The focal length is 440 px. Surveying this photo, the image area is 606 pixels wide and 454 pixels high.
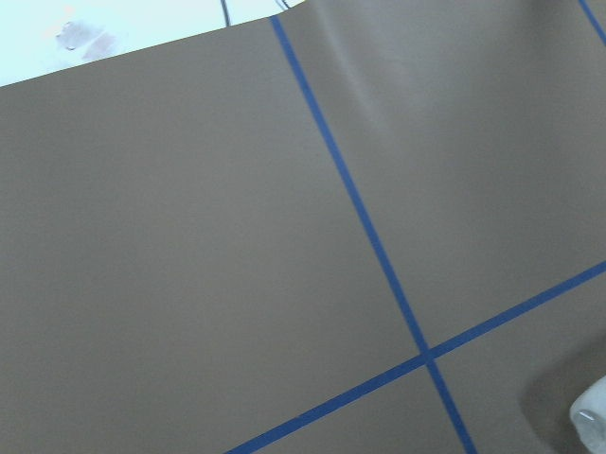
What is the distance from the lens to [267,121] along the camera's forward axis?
0.457 metres

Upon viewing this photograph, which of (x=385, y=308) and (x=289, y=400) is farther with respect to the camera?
(x=385, y=308)

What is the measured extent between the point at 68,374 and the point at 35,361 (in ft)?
0.097

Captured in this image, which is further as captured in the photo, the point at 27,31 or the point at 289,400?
the point at 27,31

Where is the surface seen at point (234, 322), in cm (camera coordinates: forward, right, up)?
(40.1, -6.3, -8.5)

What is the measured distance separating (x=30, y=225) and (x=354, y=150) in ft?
1.044

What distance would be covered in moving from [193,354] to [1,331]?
0.531ft

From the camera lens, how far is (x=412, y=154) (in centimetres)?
47.3

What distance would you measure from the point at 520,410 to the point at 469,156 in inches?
10.34

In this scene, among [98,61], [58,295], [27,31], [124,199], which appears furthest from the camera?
[27,31]

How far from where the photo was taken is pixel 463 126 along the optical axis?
491 mm

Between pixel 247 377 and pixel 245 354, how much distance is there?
2.0cm

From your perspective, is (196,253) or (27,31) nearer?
(196,253)

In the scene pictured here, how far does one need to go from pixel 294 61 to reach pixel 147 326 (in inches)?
12.28

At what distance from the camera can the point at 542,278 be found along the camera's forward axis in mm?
459

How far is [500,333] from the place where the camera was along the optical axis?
43.7 cm

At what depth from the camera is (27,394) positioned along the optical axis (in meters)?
0.362

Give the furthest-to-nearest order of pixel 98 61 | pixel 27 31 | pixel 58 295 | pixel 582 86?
pixel 27 31 → pixel 582 86 → pixel 98 61 → pixel 58 295

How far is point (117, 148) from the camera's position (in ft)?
1.399

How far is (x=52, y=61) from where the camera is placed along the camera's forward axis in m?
0.567

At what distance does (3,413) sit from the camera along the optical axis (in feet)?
1.168

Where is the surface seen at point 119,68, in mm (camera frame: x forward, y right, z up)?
(448, -187, 164)

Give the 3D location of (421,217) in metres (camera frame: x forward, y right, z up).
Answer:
(0.456, 0.123, 0.012)
